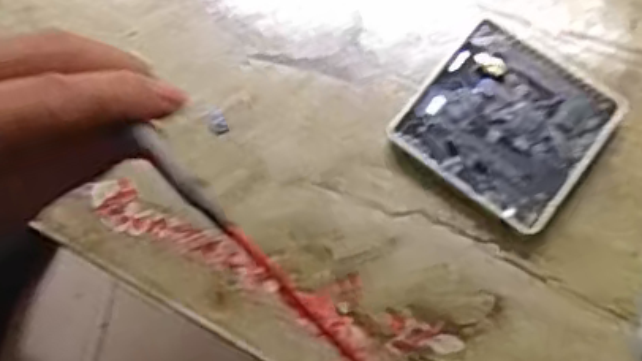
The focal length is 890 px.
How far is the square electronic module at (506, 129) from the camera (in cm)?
44.7
